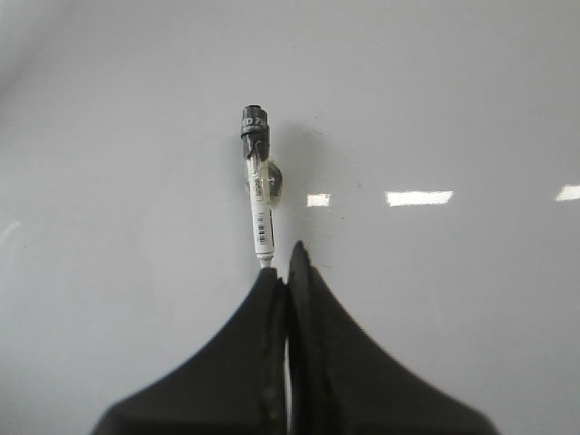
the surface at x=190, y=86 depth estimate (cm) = 36
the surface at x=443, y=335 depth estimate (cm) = 35
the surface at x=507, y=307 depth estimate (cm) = 35
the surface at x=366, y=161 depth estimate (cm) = 36
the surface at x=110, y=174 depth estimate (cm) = 35
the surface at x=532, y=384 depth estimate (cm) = 35
